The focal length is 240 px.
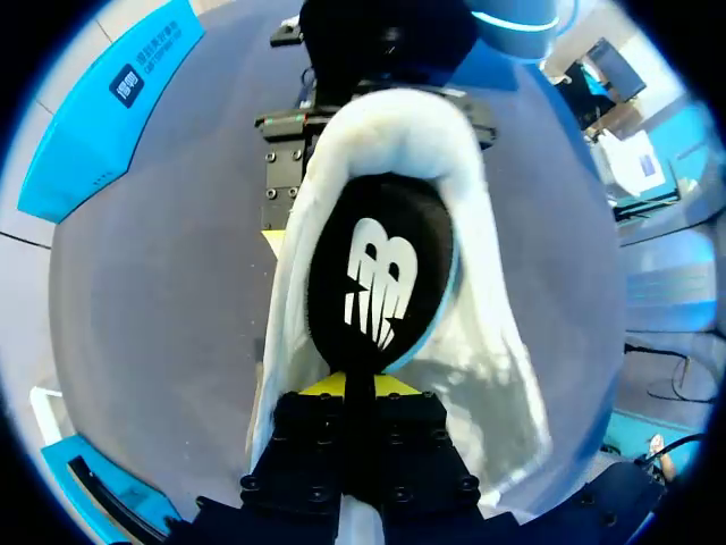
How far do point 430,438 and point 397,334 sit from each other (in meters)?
0.05

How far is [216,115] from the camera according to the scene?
6.75 inches

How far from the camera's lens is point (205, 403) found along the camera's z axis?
5.75 inches

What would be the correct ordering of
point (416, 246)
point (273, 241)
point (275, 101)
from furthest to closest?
point (275, 101)
point (273, 241)
point (416, 246)

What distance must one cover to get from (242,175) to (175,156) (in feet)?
0.33

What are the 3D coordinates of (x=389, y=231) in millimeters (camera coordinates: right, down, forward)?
(12, -19, 96)

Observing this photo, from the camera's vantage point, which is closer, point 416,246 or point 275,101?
point 416,246

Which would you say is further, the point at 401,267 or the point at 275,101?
the point at 275,101

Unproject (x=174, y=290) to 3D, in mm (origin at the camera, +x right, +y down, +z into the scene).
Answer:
(-154, 10, 154)

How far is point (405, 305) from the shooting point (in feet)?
0.33

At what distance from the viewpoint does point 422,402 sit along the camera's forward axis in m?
0.08

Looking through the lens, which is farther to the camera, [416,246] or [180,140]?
[180,140]

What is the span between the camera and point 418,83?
0.09 metres

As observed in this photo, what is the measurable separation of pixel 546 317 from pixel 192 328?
30.0 cm

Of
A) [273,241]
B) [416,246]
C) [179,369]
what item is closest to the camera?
[416,246]

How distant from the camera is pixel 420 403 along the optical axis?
0.262 ft

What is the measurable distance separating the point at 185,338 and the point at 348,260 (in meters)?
0.16

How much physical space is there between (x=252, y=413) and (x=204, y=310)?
0.281ft

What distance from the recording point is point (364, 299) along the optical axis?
10.3 cm

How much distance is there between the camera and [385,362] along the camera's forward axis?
10.9 cm

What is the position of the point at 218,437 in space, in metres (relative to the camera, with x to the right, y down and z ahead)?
(-0.121, 0.136, 0.143)

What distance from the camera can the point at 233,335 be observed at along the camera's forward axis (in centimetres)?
15.4

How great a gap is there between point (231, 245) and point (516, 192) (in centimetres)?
24.5
